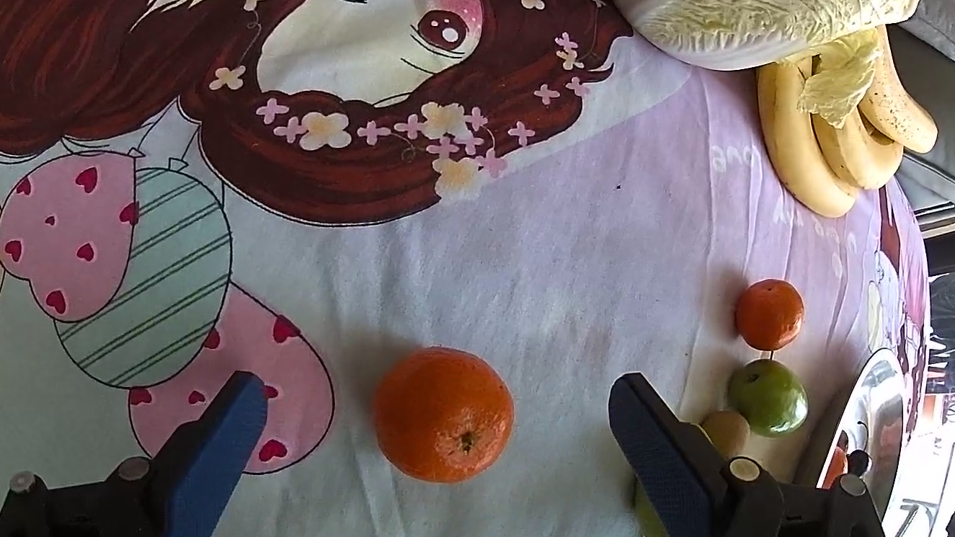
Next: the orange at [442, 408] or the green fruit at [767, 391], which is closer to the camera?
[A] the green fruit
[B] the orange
[B]
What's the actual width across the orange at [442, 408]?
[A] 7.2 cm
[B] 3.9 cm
[B]
